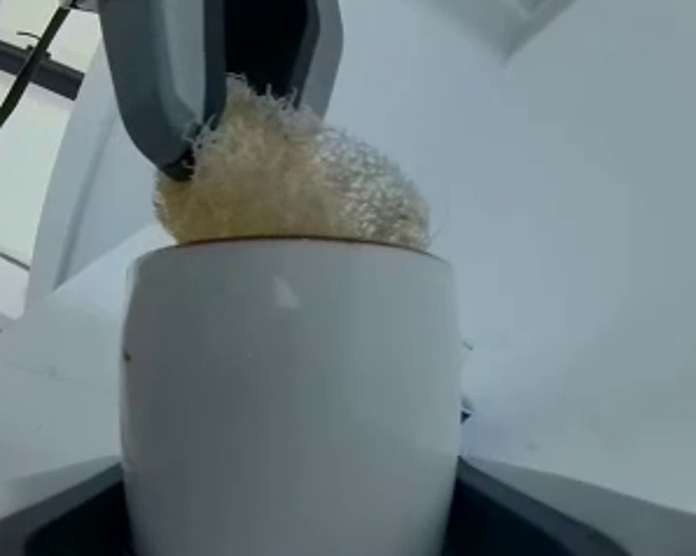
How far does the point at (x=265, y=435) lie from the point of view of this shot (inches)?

approx. 2.0 inches

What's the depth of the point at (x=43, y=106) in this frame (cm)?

approx. 95.9 centimeters

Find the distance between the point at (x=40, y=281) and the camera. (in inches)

approx. 35.1 inches

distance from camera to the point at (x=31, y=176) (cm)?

approx. 102.1 centimeters

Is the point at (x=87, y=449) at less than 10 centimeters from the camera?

no

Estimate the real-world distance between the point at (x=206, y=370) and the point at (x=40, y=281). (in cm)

approx. 128.8 centimeters

